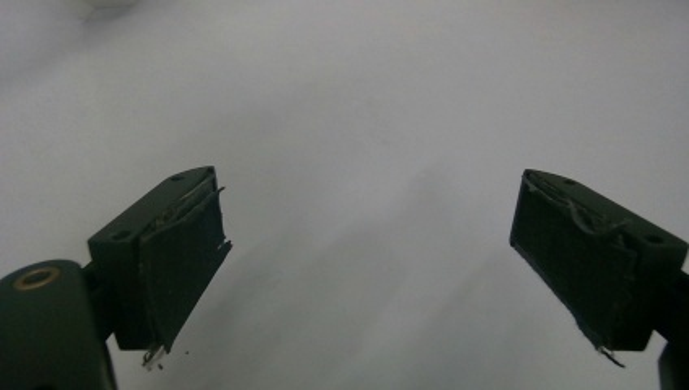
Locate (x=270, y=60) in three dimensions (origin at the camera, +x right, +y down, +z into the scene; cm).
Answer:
(-3.5, -6.4, 16.6)

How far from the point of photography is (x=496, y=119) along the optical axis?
0.539ft

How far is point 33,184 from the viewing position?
0.423 feet

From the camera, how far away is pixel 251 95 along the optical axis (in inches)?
6.16

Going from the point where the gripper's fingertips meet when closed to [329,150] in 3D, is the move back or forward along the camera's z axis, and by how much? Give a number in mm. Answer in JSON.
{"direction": "forward", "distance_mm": 40}

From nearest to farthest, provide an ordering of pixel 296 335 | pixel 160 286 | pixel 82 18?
pixel 160 286
pixel 296 335
pixel 82 18

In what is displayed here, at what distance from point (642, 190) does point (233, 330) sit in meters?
0.18

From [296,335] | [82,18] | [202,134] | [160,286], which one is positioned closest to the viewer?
[160,286]

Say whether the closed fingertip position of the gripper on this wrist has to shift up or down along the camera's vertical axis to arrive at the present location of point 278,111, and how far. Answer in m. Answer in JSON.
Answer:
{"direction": "up", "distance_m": 0.032}

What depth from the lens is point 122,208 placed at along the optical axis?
128 millimetres

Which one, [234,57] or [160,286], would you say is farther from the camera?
[234,57]

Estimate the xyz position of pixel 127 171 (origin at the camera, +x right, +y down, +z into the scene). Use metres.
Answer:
(-0.083, -0.009, 0.135)

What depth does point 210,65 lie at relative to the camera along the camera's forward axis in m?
0.16

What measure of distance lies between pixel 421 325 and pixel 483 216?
0.05 m

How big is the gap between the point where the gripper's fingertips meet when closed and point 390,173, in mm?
41

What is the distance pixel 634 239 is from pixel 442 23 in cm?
16.0

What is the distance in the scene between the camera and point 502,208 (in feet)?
0.47

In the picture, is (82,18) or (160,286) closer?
(160,286)

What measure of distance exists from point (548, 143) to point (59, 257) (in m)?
0.20

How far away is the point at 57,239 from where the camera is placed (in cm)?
12.1

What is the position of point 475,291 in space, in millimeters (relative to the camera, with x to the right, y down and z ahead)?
(48, 35, 128)

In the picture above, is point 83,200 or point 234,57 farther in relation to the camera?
point 234,57

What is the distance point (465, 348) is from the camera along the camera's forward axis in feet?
0.39

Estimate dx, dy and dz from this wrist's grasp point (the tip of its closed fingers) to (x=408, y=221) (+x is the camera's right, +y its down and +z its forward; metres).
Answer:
(0.020, 0.015, 0.029)

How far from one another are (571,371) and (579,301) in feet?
0.21

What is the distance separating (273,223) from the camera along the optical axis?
13.1 cm

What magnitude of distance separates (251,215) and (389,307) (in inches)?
2.37
